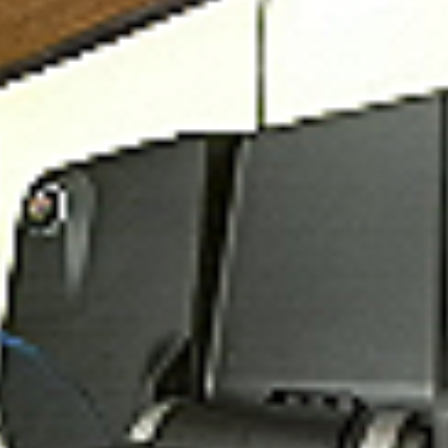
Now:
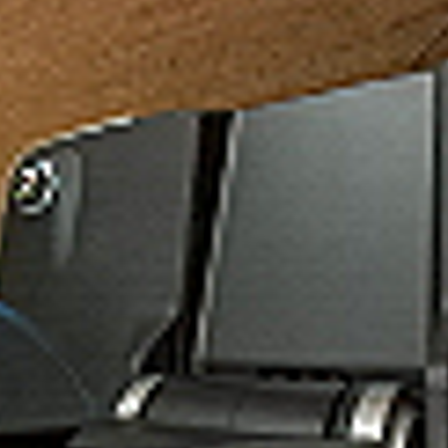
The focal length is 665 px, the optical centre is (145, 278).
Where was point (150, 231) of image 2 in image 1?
[161, 256]
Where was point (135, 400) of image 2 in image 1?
[150, 423]
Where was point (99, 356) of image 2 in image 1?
[112, 379]
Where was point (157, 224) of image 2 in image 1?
[168, 248]
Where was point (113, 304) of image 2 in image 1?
[126, 328]
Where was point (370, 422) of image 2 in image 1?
out of view
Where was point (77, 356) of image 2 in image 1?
[90, 379]
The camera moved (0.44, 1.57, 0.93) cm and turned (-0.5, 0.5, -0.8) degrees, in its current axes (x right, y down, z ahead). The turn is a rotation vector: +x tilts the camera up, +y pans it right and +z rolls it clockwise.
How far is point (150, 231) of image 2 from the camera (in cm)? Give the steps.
Same point in image 1: (161, 256)
Lens distortion: small
With the camera's turn undone = (161, 256) rotated by (0.5, -0.5, 0.8) degrees = (156, 250)
Shift in y = 250 - 231 = 19 px
Pixels from centre = 250 - 278 = -28 px
Depth = (focal length * move down - pixels from centre * move ahead) / shift = (665 * 1.57 - (-28) * 0.93) / 19 = (1044.05 - (-26.04)) / 19 = 1070.09 / 19 = 56.3 cm
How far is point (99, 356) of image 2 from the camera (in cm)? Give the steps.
Same point in image 1: (112, 379)
Lens distortion: small
With the camera's turn undone = (112, 379) rotated by (0.5, -0.5, 0.8) degrees = (105, 373)
Shift in y = 373 - 356 = 17 px
Pixels from centre = 373 - 278 = 95 px
Depth = (focal length * move down - pixels from centre * move ahead) / shift = (665 * 1.57 - 95 * 0.93) / 17 = (1044.05 - 88.35) / 17 = 955.7 / 17 = 56.2 cm
